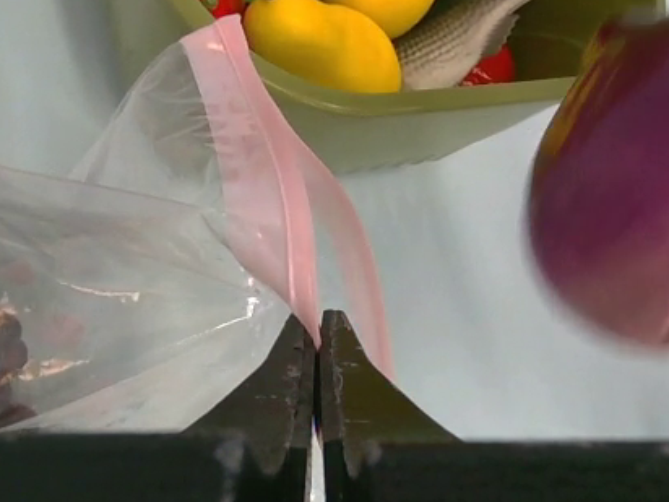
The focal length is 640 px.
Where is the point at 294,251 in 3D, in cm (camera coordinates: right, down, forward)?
(-0.8, 0.0, 13.2)

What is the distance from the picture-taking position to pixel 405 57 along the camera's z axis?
13.34 inches

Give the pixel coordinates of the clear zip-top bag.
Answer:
(44, 262)

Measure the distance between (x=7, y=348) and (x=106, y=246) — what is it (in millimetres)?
64

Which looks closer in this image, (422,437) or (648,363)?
(422,437)

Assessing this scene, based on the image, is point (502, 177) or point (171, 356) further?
point (502, 177)

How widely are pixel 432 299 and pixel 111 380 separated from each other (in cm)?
21.2

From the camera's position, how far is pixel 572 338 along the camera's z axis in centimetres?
47.0

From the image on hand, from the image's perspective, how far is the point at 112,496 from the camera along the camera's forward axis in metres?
0.032

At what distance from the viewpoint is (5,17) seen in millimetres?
340

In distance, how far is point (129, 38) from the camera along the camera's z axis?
0.314m

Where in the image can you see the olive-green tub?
(450, 124)

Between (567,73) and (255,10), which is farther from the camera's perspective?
(567,73)

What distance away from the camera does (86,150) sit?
1.126 feet

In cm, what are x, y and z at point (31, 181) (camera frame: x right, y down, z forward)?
(-15.5, -3.6, 32.0)

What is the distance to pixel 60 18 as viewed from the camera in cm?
35.3

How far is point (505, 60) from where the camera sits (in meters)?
0.366

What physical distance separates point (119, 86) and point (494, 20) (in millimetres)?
210
